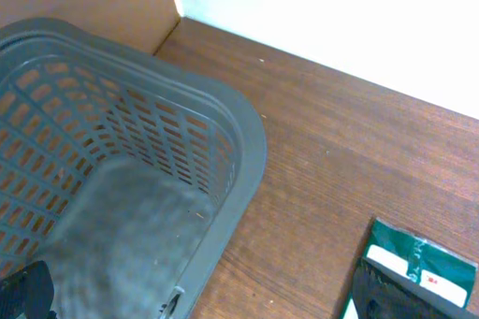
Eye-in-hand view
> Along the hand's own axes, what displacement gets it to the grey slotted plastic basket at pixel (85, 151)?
18.6 cm to the left; 11.2 cm down; 37.0 cm forward
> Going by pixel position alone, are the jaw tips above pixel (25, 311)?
yes
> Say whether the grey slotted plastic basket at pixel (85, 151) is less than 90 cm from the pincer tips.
yes
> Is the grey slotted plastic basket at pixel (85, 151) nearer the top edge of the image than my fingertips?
yes
